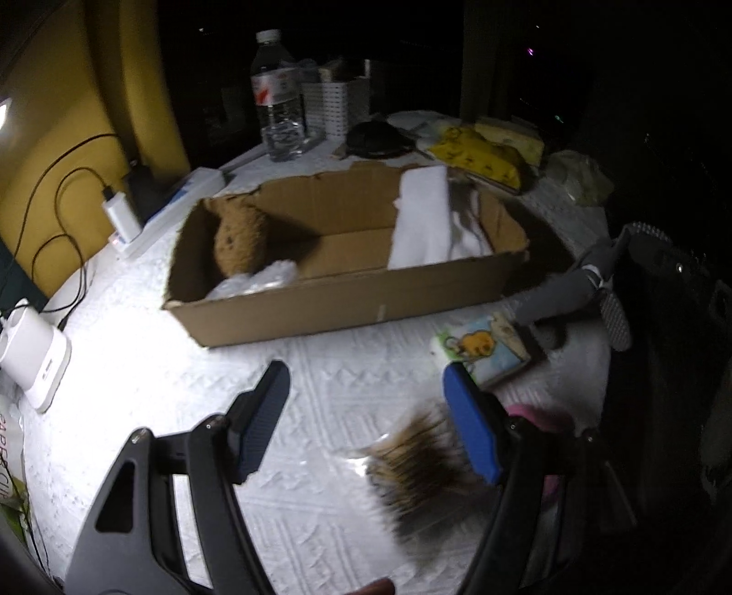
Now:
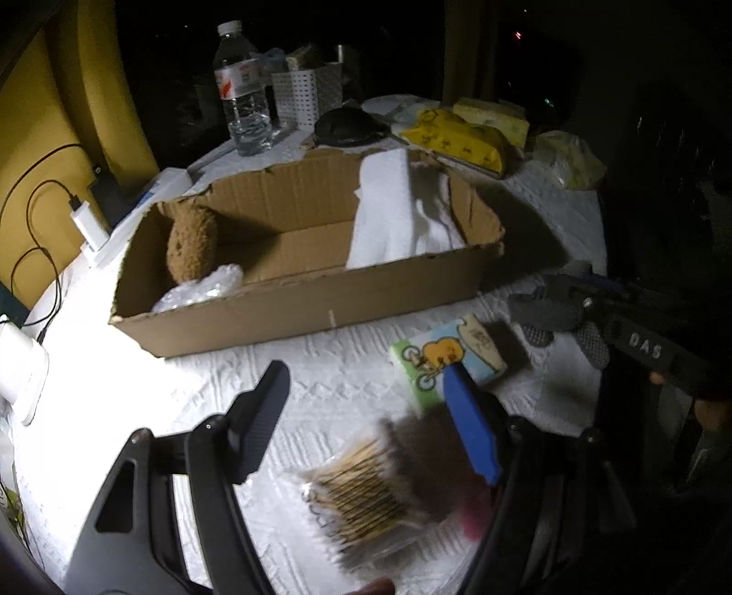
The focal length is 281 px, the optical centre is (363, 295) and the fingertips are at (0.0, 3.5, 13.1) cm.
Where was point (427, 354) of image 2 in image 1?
[466, 344]
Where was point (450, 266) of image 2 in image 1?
[481, 271]
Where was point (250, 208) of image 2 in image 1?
[297, 210]
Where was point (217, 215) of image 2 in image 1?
[266, 214]
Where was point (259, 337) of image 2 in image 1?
[308, 329]
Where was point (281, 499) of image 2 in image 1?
[335, 476]
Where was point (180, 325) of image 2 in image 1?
[233, 314]
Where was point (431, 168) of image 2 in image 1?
[462, 183]
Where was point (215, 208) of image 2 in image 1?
[263, 208]
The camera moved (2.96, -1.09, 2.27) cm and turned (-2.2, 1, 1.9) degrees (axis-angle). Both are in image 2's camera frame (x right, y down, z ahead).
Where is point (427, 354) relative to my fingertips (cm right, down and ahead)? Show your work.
Same point in image 1: (466, 344)
Lens distortion: too large to triangulate
Depth ~ 15.9 cm
Right of the camera = (x - centre x) * depth / focal length = (427 - 363) * 15.9 / 281 = 3.6 cm
Down from the camera = (y - centre y) * depth / focal length = (354 - 295) * 15.9 / 281 = 3.3 cm
Offset = (right, down, depth) - fingertips = (3.6, 3.3, 15.9) - (0.0, 3.5, 13.1) = (3.6, -0.2, 2.8) cm
If I closed now, would that point be between the fingertips? no
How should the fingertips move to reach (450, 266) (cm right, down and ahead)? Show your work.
Same point in image 1: (481, 271)
Lens distortion: too large to triangulate
Depth ~ 15.9 cm
Right of the camera ~ 5.1 cm
Down from the camera ~ -1.7 cm
Offset = (right, down, depth) - fingertips = (5.1, -1.7, 15.9) - (0.0, 3.5, 13.1) = (5.1, -5.2, 2.8) cm
If I closed now, would that point be between the fingertips? no
